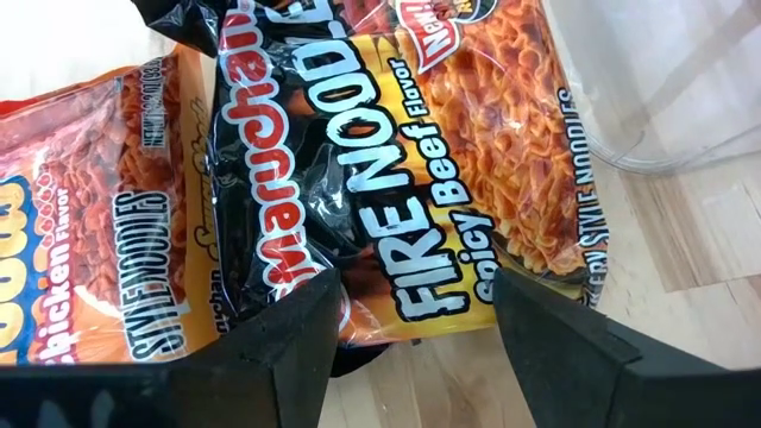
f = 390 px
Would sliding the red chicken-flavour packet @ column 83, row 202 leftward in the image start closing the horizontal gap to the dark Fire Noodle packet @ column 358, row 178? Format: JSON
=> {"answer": "no"}
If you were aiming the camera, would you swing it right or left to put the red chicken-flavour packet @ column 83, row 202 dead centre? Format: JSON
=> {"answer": "left"}
